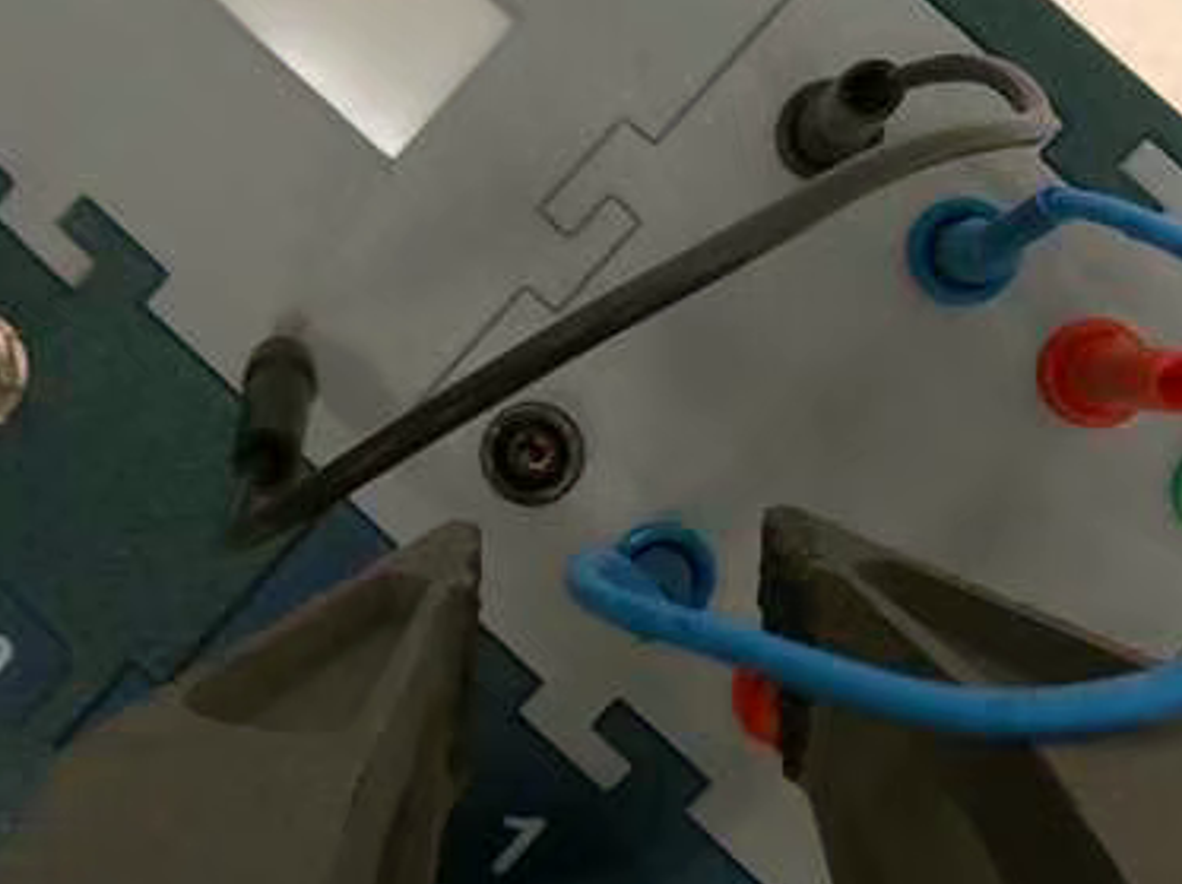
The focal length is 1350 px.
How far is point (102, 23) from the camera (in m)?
0.18
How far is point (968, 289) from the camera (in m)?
0.17
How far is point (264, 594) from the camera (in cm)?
18.3
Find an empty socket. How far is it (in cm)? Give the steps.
Location: (533, 451)
Opposite edges: (483, 454), (584, 454)
Apparent size = 584 - 483 = 101 px
Real size ~ 1.3 cm
Depth = focal length * real size / apparent size = 1350 * 1.3 / 101 = 17.4 cm
